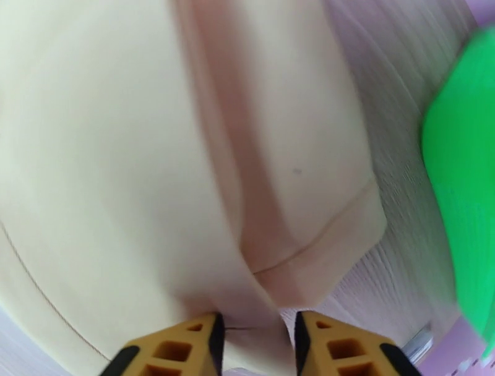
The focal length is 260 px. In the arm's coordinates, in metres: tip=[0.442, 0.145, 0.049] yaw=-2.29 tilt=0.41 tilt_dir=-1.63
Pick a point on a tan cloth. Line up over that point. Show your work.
Tan cloth: at (186, 174)
Going straight down, the gripper lands at: (238, 280)
Offset right in the image ≈ -0.021 m
Offset up in the image ≈ 0.054 m
Image right, in the arm's axes = (cos(yaw), sin(yaw)) = (cos(-2.29), sin(-2.29)) = (-0.659, -0.752)
Image up, in the arm's axes = (-sin(yaw), cos(yaw)) = (0.752, -0.659)
Move = offset right × image right + offset up × image up = -0.021 × (-0.659, -0.752) + 0.054 × (0.752, -0.659) = (0.054, -0.020) m
Goal = tip + move = (0.442, 0.145) + (0.054, -0.020) = (0.496, 0.125) m
Distance to move = √(0.054² + (-0.020)²) = 0.058 m
Lined up already (within 0.02 m)? 0.058 ≥ 0.02, so no
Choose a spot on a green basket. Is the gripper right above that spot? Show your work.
Green basket: at (460, 120)
Going straight down, the gripper lands at: (238, 280)
Offset right in the image ≈ 0.107 m
Offset up in the image ≈ 0.082 m
Image right, in the arm's axes = (cos(yaw), sin(yaw)) = (cos(-2.29), sin(-2.29)) = (-0.659, -0.752)
Image up, in the arm's axes = (-sin(yaw), cos(yaw)) = (0.752, -0.659)
Move = offset right × image right + offset up × image up = 0.107 × (-0.659, -0.752) + 0.082 × (0.752, -0.659) = (-0.009, -0.135) m
Goal = tip + move = (0.442, 0.145) + (-0.009, -0.135) = (0.433, 0.010) m
Distance to move = √((-0.009)² + (-0.135)²) = 0.135 m
Lined up (within 0.02 m)? 0.135 ≥ 0.02, so no
